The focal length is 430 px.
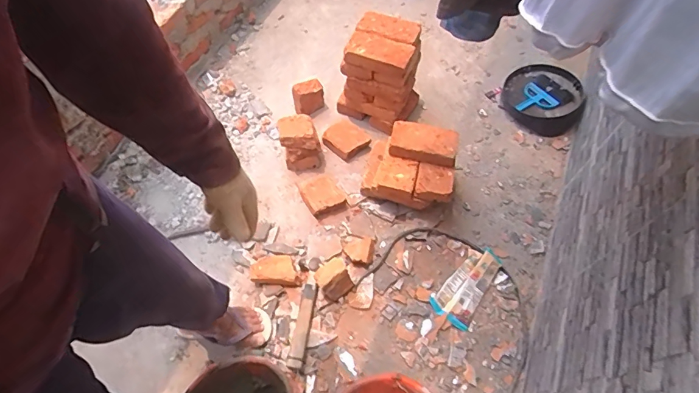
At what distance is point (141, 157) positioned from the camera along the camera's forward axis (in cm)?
138.0

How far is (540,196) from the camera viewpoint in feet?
4.479

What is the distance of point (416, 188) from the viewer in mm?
1207

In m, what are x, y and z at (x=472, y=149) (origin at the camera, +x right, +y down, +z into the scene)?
(0.420, -0.160, 1.460)

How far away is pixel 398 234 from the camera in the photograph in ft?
4.227

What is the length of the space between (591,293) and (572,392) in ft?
0.664

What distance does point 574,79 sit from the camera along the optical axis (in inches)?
58.22

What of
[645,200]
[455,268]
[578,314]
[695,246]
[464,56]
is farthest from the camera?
[464,56]

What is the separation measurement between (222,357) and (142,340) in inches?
8.44

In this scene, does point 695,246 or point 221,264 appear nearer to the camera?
point 695,246

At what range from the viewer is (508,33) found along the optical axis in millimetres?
1786

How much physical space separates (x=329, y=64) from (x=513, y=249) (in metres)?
0.983

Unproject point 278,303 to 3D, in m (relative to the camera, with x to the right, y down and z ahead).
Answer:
(-0.194, 0.292, 1.163)

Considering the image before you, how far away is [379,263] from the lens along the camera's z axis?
1.233 meters

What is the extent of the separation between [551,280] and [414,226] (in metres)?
0.401

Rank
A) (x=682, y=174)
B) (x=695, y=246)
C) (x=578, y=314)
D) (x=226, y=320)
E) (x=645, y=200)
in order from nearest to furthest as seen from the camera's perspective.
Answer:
(x=695, y=246) < (x=682, y=174) < (x=645, y=200) < (x=578, y=314) < (x=226, y=320)

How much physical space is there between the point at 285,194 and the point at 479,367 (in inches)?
29.52

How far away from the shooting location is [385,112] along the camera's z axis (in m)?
1.421

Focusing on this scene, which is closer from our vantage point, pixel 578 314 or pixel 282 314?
pixel 578 314

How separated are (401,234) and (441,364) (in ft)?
1.249

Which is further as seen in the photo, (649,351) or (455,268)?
(455,268)

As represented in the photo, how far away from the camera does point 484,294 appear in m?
1.183

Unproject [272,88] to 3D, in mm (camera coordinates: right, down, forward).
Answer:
(-285, -401, 1580)
